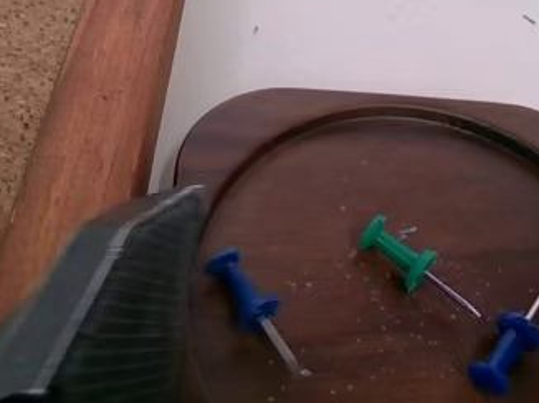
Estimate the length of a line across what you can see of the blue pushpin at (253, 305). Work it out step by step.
Real size ~ 2.4 cm
Edges: (214, 256), (308, 374)
Apparent size = sqrt((308 - 214)**2 + (374 - 256)**2) = 151 px
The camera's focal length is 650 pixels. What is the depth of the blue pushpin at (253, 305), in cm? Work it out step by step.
Depth = focal length * real size / apparent size = 650 * 2.4 / 151 = 10.3 cm
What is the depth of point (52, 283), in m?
0.068
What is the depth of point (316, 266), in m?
0.115
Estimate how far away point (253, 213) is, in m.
0.116
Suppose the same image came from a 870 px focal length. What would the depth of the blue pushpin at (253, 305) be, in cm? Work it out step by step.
Depth = focal length * real size / apparent size = 870 * 2.4 / 151 = 13.8 cm
